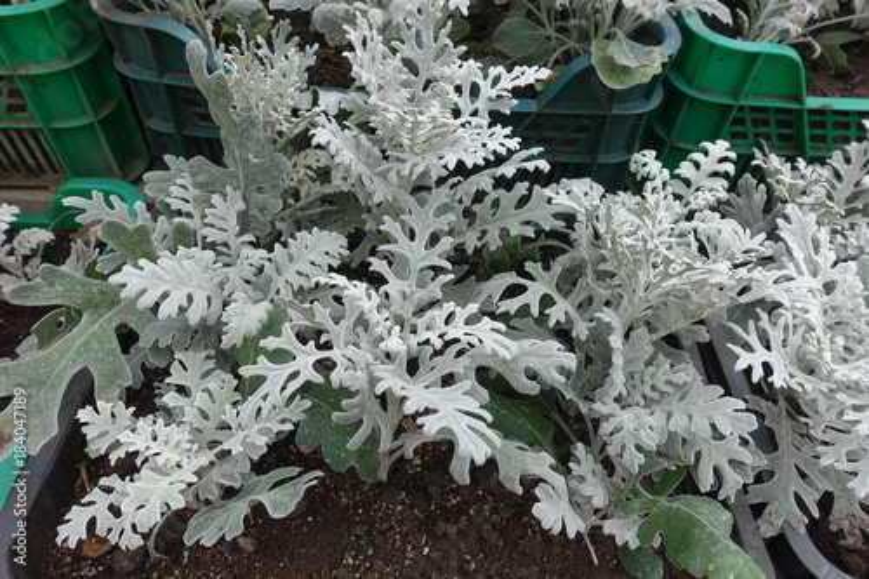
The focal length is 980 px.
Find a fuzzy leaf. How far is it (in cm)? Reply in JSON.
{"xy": [245, 501], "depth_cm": 54.3}
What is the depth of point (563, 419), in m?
0.653
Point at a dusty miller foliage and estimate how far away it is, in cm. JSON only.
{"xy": [630, 334], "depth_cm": 61.0}
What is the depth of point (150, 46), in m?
0.679
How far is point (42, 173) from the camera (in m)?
0.814
